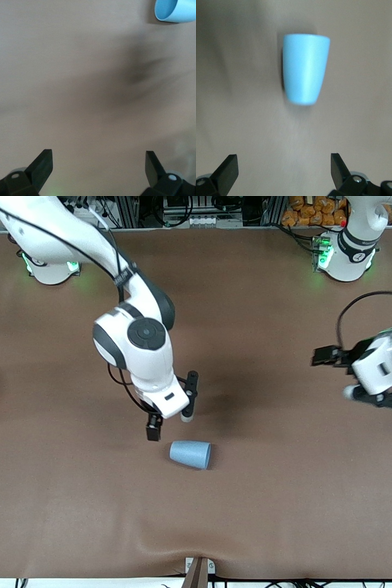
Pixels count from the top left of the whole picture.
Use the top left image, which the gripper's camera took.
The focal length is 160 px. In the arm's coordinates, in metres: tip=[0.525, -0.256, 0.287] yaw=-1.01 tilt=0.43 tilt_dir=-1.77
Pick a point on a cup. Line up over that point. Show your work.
Cup: at (179, 10)
Where the gripper would land: (70, 85)
Gap right in the image ~ 0.271 m
Gap up in the image ~ 0.178 m
Image right, in the arm's axes = (cos(yaw), sin(yaw)) = (cos(-1.01), sin(-1.01)) = (0.532, -0.847)
Image up, in the arm's axes = (-sin(yaw), cos(yaw)) = (0.847, 0.532)
Move = gap right * image right + gap up * image up = 0.271 * (0.532, -0.847) + 0.178 * (0.847, 0.532) = (0.295, -0.135) m
Target = tip + move = (0.525, -0.256) + (0.295, -0.135) = (0.820, -0.391) m
Distance to move = sqrt(0.295**2 + (-0.135)**2) = 0.324 m
Lined up before the move (within 0.02 m)? 0.324 >= 0.02, so no
